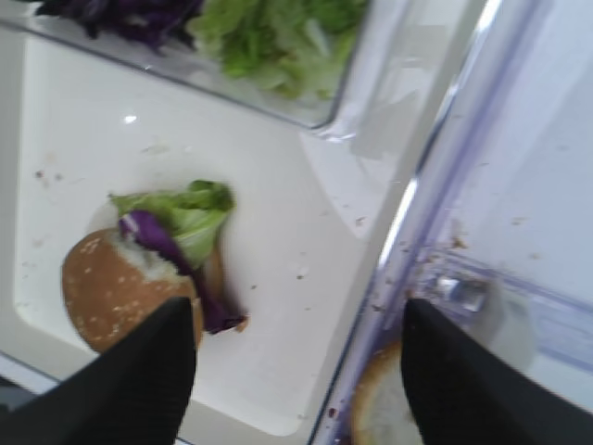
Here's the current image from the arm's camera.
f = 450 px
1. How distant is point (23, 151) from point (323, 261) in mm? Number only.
207
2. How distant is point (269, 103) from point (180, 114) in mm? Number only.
74
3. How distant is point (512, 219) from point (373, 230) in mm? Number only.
68
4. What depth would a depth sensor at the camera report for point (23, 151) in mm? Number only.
296
